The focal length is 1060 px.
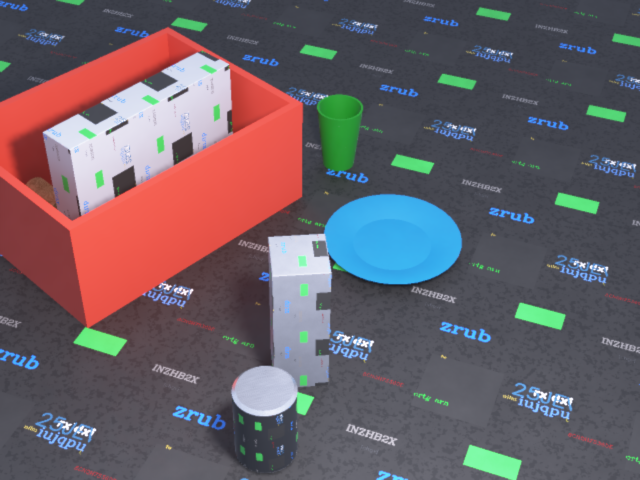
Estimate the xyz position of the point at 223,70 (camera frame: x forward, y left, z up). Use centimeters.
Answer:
(153.6, 13.9, 24.5)

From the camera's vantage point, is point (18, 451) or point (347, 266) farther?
point (347, 266)

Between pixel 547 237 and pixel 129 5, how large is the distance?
98.2cm

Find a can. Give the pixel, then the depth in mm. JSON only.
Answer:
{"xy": [265, 418], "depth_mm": 1168}

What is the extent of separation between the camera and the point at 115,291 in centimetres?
141.6

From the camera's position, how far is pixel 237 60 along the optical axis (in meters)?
1.926

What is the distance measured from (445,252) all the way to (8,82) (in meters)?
0.852

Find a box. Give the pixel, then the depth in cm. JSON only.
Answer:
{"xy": [300, 307], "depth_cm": 124.6}

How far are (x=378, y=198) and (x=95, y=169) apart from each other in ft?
1.405

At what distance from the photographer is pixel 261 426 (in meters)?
1.177

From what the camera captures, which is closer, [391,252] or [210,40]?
[391,252]

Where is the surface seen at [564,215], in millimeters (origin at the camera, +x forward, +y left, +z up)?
(1604, -368, 37)

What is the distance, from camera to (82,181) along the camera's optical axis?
1.419 metres

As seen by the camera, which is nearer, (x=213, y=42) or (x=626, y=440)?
(x=626, y=440)

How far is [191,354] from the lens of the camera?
1.377m

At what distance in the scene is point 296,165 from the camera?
1580mm

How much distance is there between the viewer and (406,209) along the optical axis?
5.222 feet

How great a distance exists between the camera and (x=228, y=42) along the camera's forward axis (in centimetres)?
197.4

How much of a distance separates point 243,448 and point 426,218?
1.682 ft
